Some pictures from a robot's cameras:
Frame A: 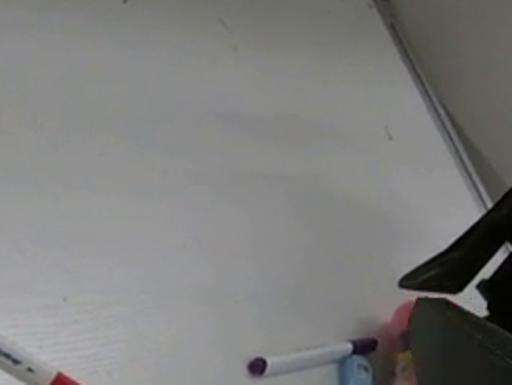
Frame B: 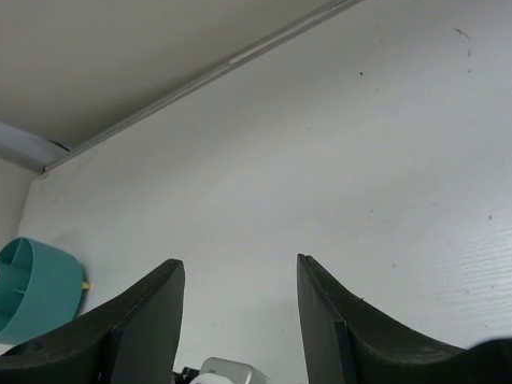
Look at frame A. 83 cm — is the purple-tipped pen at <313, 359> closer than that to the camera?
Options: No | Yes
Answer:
Yes
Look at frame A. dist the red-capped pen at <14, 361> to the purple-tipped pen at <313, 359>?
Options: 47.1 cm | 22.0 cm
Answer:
22.0 cm
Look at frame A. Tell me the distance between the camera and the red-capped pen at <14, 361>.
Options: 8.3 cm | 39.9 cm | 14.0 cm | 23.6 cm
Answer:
39.9 cm
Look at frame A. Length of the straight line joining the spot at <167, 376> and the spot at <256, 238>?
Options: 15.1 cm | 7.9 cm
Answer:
15.1 cm
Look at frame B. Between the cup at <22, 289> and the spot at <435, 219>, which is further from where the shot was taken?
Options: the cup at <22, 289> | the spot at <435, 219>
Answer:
the cup at <22, 289>
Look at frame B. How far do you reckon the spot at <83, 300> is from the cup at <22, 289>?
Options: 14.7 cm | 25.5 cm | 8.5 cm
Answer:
8.5 cm
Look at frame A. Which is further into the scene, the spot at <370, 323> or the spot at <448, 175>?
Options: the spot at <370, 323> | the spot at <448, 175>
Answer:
the spot at <448, 175>
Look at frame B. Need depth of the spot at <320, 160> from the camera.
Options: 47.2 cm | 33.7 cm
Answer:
47.2 cm
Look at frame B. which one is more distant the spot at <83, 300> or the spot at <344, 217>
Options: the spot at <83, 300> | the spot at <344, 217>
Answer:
the spot at <83, 300>
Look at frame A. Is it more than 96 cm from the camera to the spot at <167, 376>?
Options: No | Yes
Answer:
No
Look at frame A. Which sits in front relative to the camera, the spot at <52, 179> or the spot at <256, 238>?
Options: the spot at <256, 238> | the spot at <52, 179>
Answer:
the spot at <52, 179>
